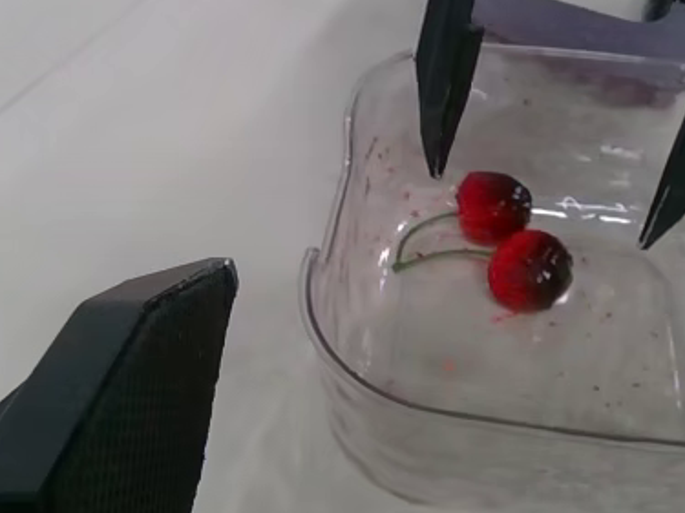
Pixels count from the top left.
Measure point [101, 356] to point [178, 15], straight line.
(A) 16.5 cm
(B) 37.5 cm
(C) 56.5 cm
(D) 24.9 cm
(B)
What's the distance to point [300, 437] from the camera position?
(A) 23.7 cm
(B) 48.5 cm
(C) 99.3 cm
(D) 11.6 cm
(A)
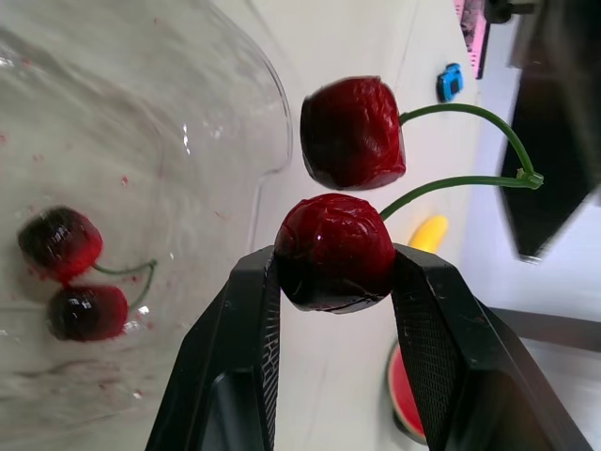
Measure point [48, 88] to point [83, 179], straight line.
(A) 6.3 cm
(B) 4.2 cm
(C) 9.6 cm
(B)
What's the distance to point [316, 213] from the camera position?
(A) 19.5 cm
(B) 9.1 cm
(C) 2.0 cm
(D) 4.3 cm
(B)
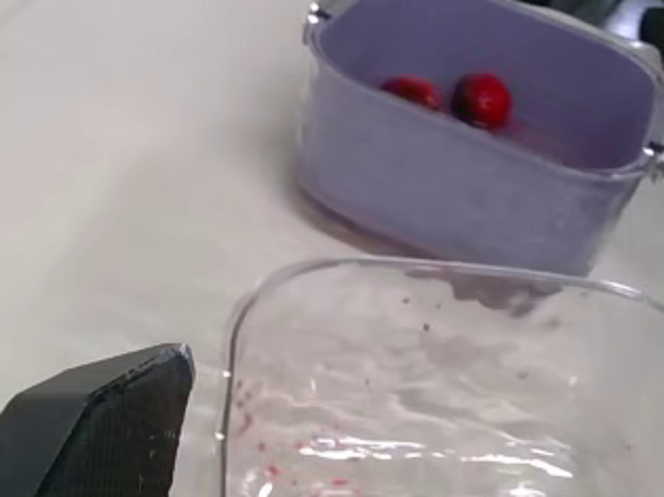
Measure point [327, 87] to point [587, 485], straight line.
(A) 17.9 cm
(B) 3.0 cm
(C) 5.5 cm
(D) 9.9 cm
(A)
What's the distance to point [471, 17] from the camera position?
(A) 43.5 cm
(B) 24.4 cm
(A)
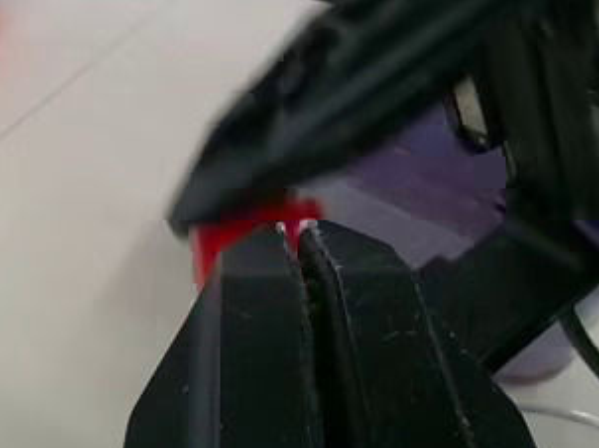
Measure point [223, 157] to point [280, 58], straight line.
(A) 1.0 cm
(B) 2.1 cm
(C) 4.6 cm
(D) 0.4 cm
(B)
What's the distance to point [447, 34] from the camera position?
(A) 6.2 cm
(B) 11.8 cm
(B)
